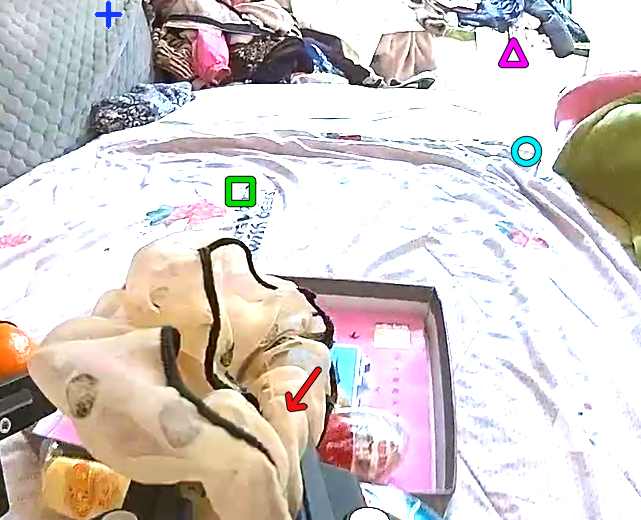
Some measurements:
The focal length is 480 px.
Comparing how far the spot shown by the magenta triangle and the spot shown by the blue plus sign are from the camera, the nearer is the spot shown by the blue plus sign.
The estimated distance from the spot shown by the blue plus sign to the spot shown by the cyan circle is 53.0 inches.
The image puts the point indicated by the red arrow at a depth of 3.6 inches.
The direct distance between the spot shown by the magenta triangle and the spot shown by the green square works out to 95.4 inches.
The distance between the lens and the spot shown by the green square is 27.5 inches.
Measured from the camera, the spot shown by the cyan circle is 32.9 inches away.
